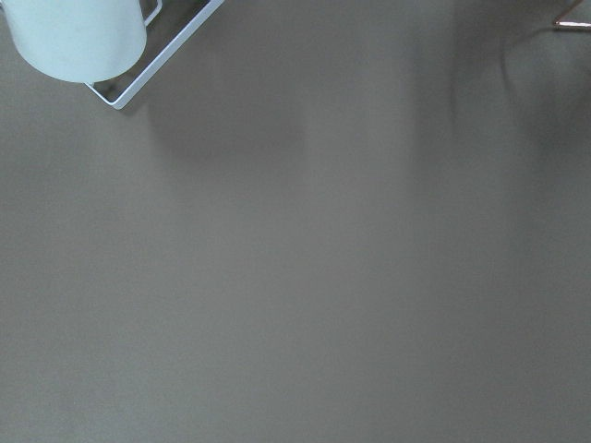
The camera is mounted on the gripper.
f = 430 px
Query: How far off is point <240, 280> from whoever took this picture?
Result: 34 cm from the camera.
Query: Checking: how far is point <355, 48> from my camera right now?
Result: 35 cm from the camera.
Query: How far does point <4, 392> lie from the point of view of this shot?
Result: About 34 cm from the camera.
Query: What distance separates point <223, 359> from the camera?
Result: It's roughly 34 cm from the lens.
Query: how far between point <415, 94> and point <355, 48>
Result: I get 6 cm.
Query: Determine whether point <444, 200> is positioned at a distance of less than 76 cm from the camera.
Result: Yes.
